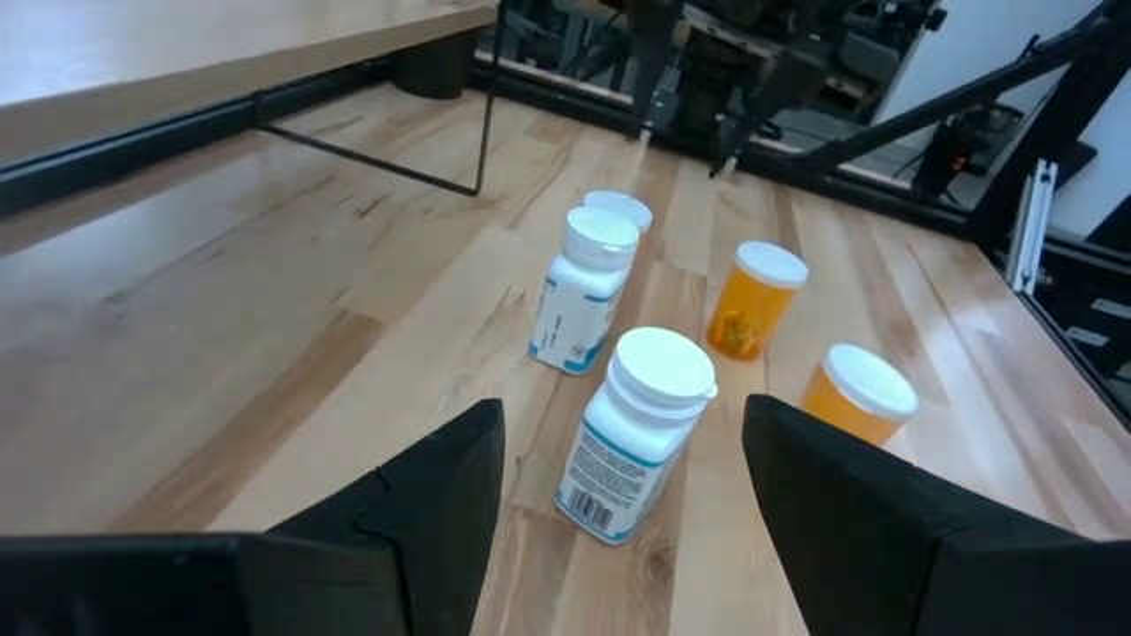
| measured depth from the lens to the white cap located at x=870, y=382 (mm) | 261 |
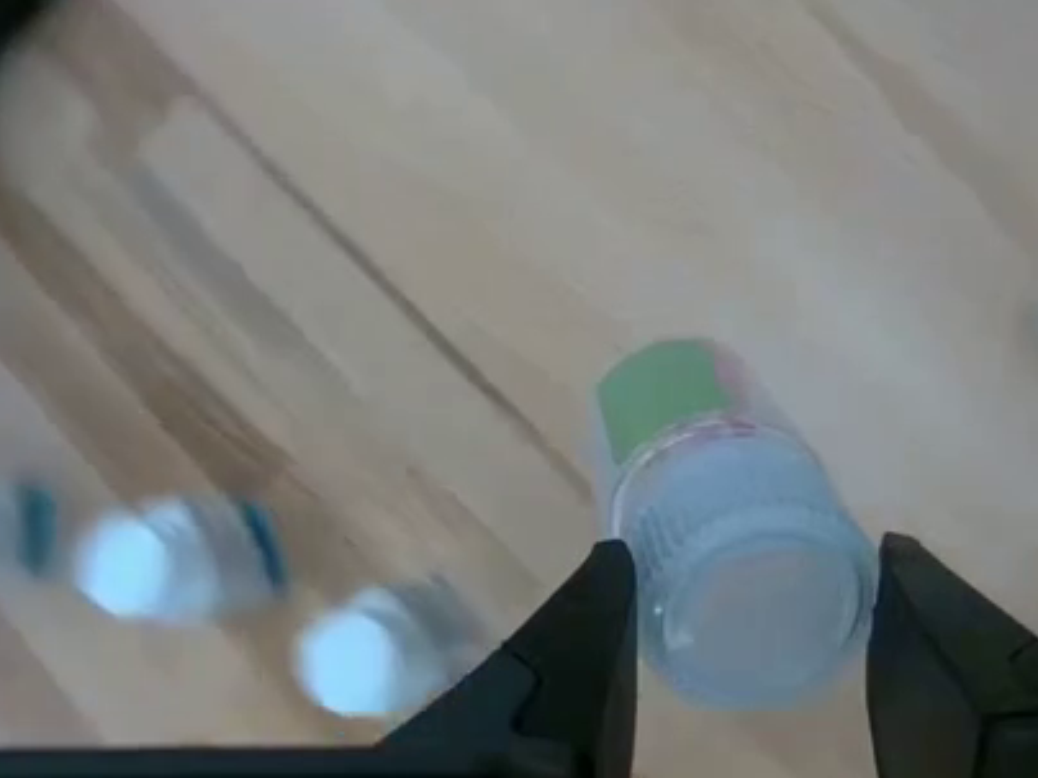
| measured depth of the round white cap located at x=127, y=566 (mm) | 333 |
